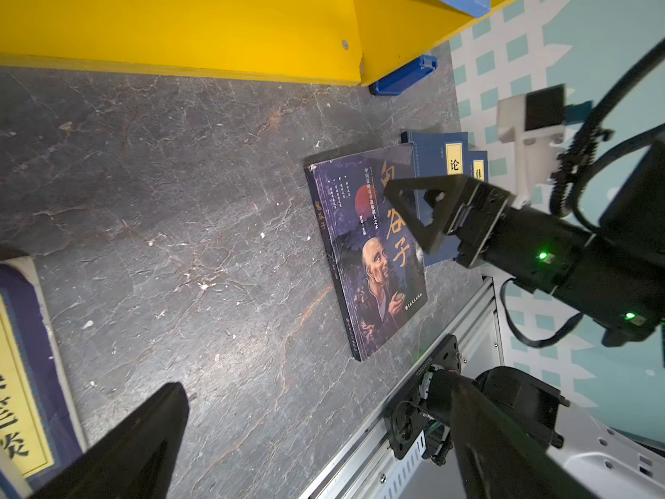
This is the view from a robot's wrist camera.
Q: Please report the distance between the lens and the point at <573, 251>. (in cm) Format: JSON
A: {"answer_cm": 22.4}
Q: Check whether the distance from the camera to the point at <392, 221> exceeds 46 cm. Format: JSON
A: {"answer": false}
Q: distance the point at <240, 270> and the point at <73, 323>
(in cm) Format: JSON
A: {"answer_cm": 11.0}
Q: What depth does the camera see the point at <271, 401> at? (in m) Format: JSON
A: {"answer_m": 0.251}
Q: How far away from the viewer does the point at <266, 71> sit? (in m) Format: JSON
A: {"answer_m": 0.239}
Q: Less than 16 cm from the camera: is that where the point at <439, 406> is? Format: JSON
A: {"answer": false}
